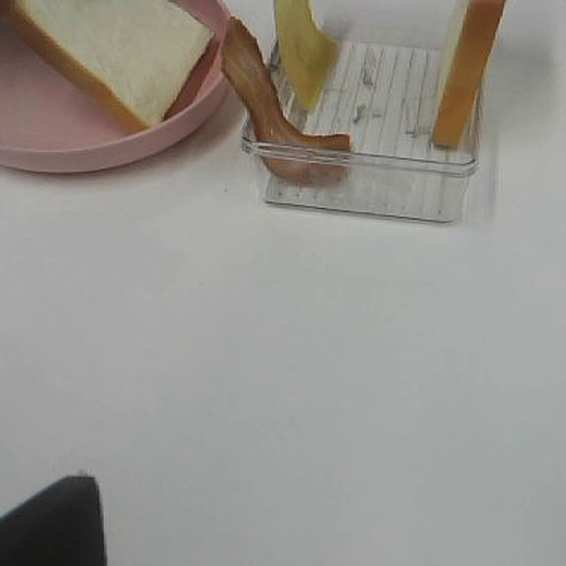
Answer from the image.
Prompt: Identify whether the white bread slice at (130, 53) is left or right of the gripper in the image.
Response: left

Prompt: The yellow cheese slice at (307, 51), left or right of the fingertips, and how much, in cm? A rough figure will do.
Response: Close to 3 cm to the left.

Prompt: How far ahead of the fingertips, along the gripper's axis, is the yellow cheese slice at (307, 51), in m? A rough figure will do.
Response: 0.43 m along the approach axis.

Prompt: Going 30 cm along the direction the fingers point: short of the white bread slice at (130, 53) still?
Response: yes

